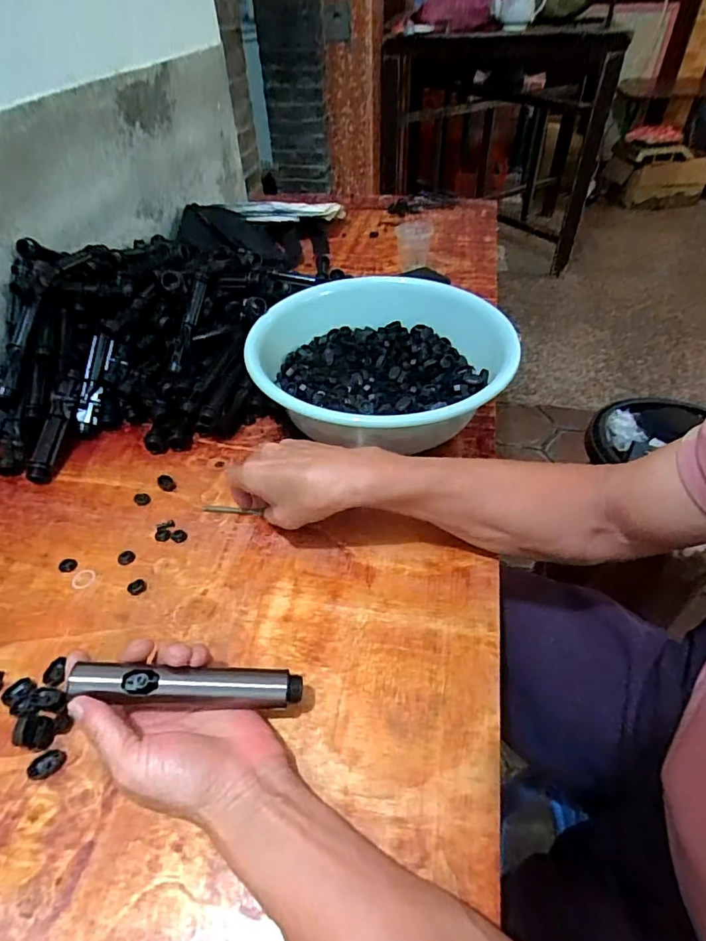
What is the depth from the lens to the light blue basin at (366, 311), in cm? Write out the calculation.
Edges: (245, 341), (514, 376)
Real span across the view ≈ 32.3 cm
Apparent span = √((514 - 245)² + (376 - 341)²) = 271 px
Focal length ≈ 500 px
Distance from the camera = focal length · real span / apparent span = 500 · 32.3 / 271 = 59.6 cm
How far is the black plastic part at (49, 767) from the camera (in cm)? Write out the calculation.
Edges: (27, 776), (66, 753)
Real span across the view ≈ 3.2 cm
Apparent span = √((66 - 27)² + (776 - 753)²) = 45 px
Distance from the camera = focal length · real span / apparent span = 500 · 3.2 / 45 = 35.6 cm
